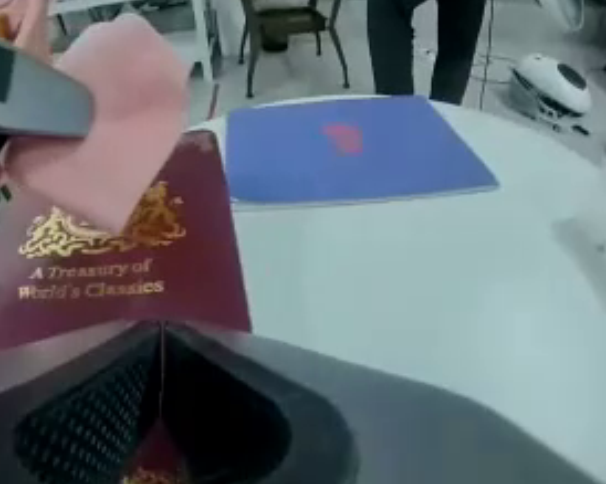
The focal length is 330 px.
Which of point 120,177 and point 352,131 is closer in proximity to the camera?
point 120,177

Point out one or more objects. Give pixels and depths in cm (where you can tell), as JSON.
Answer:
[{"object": "cover", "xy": [111, 259], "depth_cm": 14.9}, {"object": "cloth", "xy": [107, 124], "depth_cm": 13.4}, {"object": "table", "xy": [536, 290]}]

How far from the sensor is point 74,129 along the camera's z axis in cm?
11.3

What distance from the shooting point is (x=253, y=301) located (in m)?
0.198

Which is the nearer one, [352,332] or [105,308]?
[105,308]

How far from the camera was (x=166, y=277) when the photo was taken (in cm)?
14.7

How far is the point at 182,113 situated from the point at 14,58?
0.326ft

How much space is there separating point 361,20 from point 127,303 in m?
2.945

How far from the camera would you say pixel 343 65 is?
1.658 m

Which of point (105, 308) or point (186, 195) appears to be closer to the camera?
point (105, 308)

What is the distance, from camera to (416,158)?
0.284 m

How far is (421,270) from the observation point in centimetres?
21.8

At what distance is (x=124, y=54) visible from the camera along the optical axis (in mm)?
139

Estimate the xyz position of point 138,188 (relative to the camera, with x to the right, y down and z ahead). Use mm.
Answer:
(-78, -24, 147)

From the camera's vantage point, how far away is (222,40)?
1922 mm

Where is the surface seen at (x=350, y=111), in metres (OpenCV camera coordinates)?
(0.052, -0.124, 0.327)

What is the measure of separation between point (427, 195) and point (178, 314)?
19.4 cm

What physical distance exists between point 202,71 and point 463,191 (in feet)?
6.565
